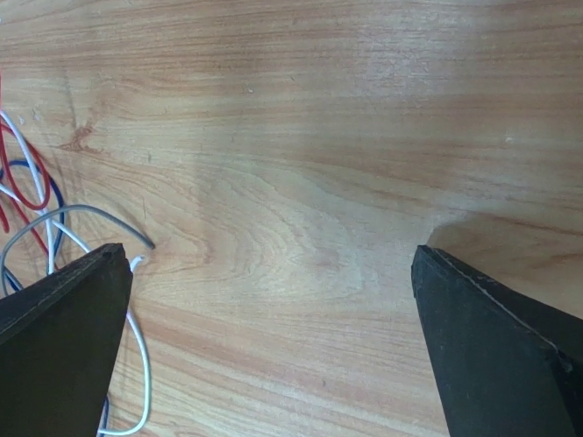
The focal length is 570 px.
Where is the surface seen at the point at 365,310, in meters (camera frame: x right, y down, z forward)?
(0.022, 0.027, 0.170)

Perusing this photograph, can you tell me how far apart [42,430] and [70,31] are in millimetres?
150

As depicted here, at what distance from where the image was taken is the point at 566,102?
123mm

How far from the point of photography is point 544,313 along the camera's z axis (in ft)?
0.317

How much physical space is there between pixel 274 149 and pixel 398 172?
1.52 inches

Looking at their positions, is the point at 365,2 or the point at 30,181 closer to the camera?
the point at 365,2

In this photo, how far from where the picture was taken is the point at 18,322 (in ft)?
0.305

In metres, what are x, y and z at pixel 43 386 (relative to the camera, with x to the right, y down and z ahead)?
(-0.042, 0.028, 0.094)

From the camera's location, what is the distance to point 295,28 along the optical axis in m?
0.151

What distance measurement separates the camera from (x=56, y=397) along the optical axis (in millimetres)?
100

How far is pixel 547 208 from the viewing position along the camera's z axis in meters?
0.132

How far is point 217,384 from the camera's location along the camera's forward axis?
21.8 cm

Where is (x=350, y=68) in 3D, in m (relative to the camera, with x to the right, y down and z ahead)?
(0.015, -0.039, 0.146)

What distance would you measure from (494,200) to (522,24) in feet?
0.136

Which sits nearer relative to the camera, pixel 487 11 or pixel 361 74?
pixel 487 11

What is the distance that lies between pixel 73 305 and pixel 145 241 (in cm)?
10.3

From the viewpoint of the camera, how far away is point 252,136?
0.170m

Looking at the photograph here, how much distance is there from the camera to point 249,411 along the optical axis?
0.213 meters

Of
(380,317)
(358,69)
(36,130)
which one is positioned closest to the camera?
(358,69)

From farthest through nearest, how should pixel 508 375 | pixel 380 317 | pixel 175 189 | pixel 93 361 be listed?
pixel 175 189 → pixel 380 317 → pixel 93 361 → pixel 508 375

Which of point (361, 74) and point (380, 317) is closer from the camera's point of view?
point (361, 74)

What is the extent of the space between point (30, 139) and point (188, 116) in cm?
9.1

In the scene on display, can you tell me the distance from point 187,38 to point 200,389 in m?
0.134
